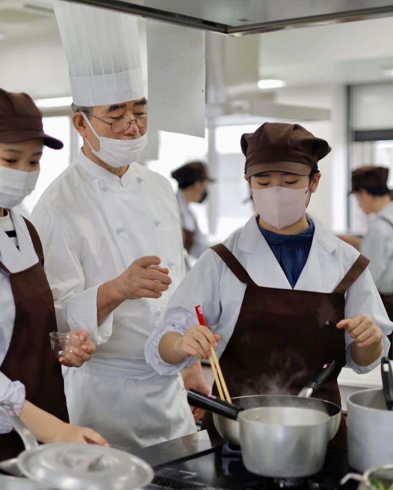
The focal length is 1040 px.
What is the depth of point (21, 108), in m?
2.418
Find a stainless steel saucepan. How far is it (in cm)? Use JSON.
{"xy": [278, 429], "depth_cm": 203.5}
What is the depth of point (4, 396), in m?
2.253
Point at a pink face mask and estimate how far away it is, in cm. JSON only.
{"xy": [280, 205], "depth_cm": 262.1}
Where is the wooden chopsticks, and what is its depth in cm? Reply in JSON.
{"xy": [214, 363], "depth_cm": 238.9}
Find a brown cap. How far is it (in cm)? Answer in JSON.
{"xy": [282, 150], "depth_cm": 258.7}
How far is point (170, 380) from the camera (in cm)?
293.3
